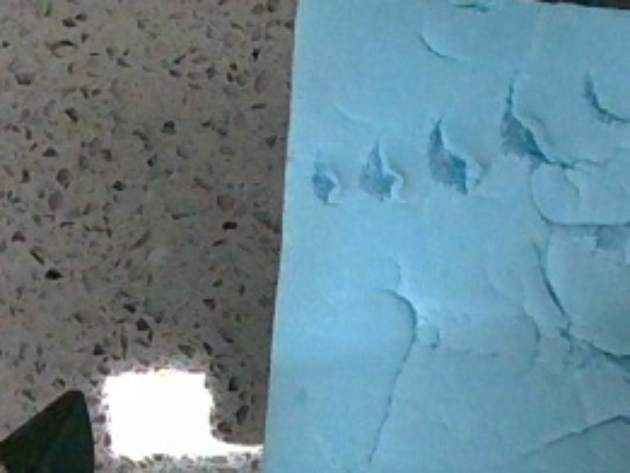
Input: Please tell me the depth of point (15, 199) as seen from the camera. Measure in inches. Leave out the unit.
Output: 6.5
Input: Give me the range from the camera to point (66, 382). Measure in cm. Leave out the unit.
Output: 16.7
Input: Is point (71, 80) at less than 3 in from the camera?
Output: No.
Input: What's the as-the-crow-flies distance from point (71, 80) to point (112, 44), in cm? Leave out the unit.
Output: 0.9
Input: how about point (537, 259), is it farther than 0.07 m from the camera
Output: Yes.
